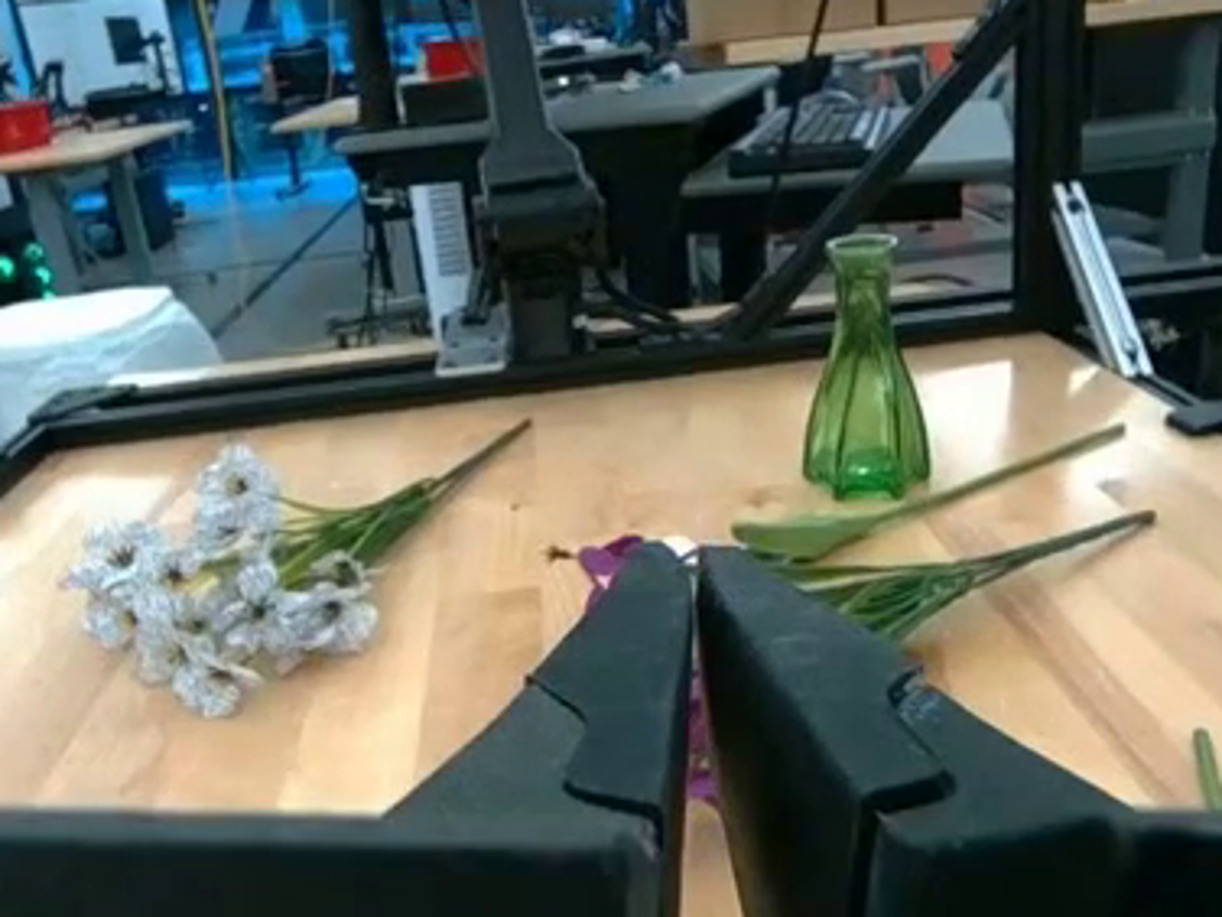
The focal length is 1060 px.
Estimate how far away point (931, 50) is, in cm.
244.4
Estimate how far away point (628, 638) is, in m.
0.08
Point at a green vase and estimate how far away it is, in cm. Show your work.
Position in the image: (866, 430)
Endpoints: (866, 235), (866, 495)
Span in the image = 495 - 235 = 260 px
Physical span ≈ 13.2 cm
Distance from the camera = focal length · physical span / span in the image = 1060 · 13.2 / 260 = 53.8 cm
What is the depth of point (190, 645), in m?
0.43
